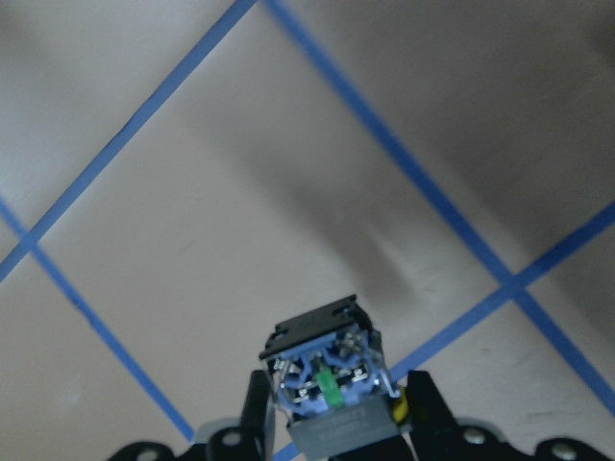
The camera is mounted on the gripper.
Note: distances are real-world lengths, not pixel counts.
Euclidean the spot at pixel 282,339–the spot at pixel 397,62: 181 mm
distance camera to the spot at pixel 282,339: 159 mm
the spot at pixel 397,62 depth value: 261 mm
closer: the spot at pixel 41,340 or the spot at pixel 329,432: the spot at pixel 329,432
